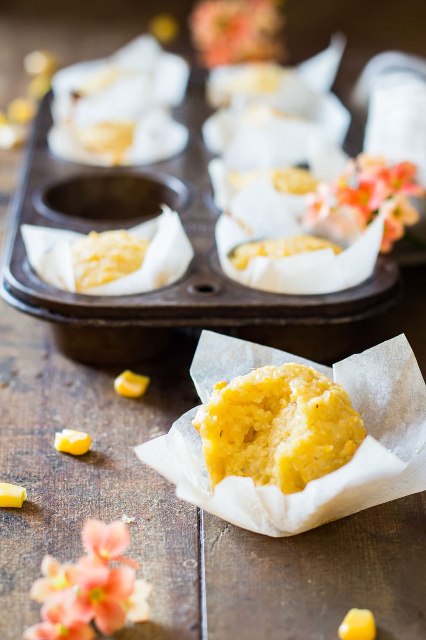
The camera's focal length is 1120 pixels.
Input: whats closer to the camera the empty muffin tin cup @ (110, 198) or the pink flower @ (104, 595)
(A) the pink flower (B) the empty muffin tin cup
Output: A
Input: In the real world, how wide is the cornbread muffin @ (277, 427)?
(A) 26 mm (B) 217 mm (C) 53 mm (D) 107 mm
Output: C
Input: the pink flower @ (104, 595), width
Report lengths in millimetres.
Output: 19 mm.
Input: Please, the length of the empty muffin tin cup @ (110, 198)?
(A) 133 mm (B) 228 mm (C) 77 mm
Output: C
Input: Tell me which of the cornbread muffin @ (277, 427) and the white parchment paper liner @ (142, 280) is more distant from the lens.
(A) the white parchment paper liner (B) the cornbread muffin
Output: A
